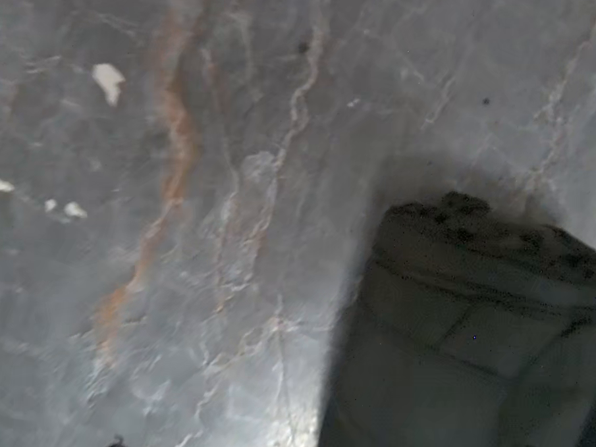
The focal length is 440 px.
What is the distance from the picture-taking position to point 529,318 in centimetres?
9.9

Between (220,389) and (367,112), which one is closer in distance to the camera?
(367,112)

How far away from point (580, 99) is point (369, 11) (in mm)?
63

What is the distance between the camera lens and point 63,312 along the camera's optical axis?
151 mm

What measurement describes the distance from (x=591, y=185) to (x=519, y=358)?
0.057 metres

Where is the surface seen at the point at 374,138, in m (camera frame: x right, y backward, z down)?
(0.022, -0.127, -0.023)

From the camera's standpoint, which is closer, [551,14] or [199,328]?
[551,14]

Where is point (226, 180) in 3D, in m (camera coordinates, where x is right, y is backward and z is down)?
(-0.021, -0.135, -0.012)

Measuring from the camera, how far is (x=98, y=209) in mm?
141

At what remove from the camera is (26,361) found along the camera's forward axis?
0.157 meters

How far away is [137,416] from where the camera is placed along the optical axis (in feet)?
0.518

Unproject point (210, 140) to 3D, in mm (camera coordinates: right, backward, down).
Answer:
(-25, -132, -23)

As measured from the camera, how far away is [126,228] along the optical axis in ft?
0.464

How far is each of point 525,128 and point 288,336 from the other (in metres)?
0.093

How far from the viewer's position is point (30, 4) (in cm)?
12.8

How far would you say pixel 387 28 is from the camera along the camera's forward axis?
119 mm

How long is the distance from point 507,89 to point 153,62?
0.101m

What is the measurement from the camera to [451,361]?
105 mm

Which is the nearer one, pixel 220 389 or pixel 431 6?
pixel 431 6

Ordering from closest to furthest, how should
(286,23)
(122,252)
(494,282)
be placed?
(494,282) → (286,23) → (122,252)

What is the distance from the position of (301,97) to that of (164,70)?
0.040m

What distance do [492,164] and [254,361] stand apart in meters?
0.094

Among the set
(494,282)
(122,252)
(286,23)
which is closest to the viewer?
(494,282)
